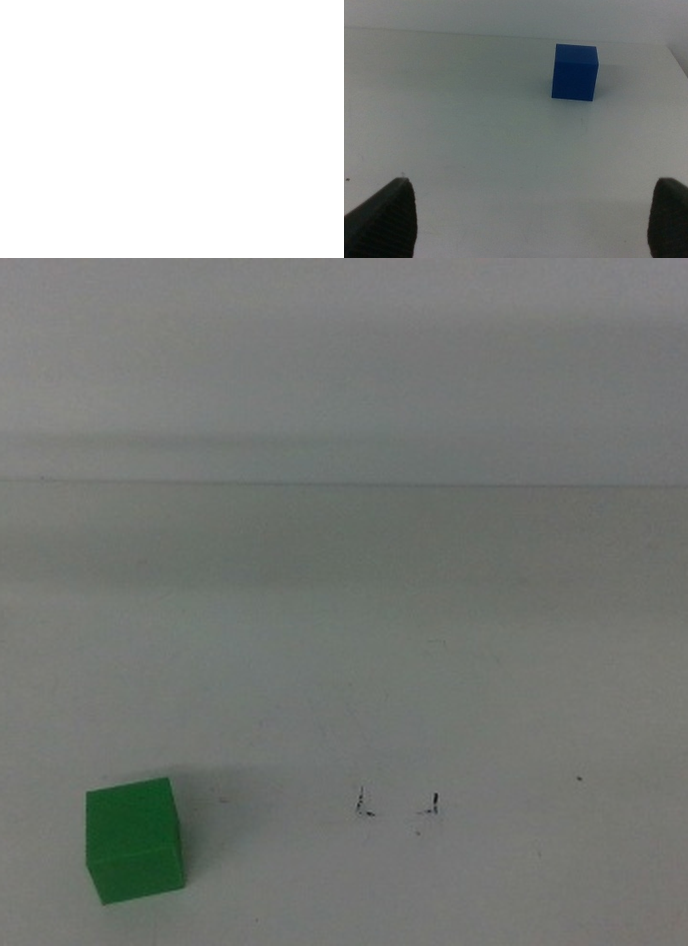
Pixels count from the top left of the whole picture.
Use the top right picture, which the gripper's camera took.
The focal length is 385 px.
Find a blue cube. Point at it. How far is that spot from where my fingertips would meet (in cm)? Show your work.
Where the fingertips would meet: at (533, 206), depth ≈ 11.9 cm
Blue cube: at (574, 73), depth ≈ 44.8 cm
Ahead = object depth - fingertip depth = 44.8 - 11.9 = 32.9 cm
Right of the fingertips ≈ 6.5 cm
Down from the fingertips ≈ -6.8 cm
Total distance = √(ahead² + right² + down²) = √(32.9² + 6.5² + (-6.8)²) = 34.2 cm
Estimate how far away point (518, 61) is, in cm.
56.8
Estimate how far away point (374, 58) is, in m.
0.545
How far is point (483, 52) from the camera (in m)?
0.587
